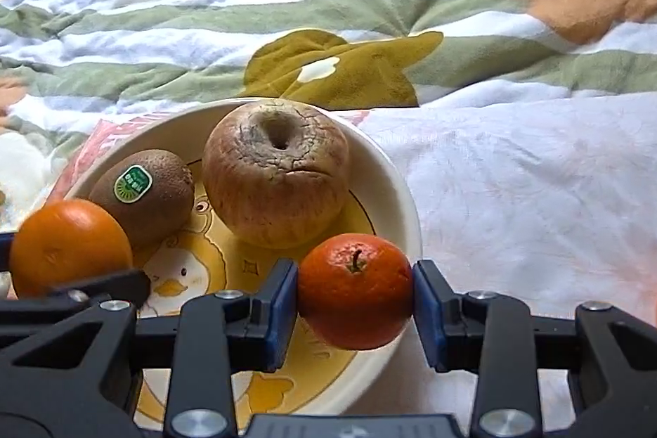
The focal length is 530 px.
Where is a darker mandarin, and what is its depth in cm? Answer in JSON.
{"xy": [355, 292], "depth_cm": 12.8}
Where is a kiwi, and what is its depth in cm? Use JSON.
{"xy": [148, 194], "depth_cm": 25.7}
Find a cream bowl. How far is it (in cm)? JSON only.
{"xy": [401, 201], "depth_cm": 24.1}
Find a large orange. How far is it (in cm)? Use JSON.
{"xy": [67, 243], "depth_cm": 18.9}
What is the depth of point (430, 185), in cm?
28.5
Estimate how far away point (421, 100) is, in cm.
59.1
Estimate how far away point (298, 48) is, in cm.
68.3
